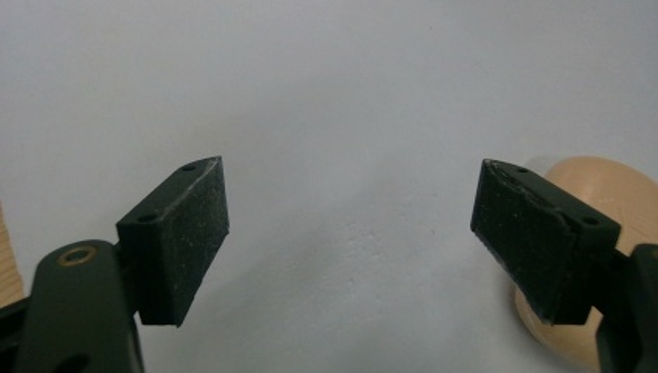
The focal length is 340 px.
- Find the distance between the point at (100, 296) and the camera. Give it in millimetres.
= 58
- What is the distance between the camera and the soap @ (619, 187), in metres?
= 0.14
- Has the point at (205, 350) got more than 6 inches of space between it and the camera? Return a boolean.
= false
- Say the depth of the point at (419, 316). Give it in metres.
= 0.14
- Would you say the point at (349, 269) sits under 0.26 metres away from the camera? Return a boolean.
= true
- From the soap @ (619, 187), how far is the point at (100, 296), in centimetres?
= 18
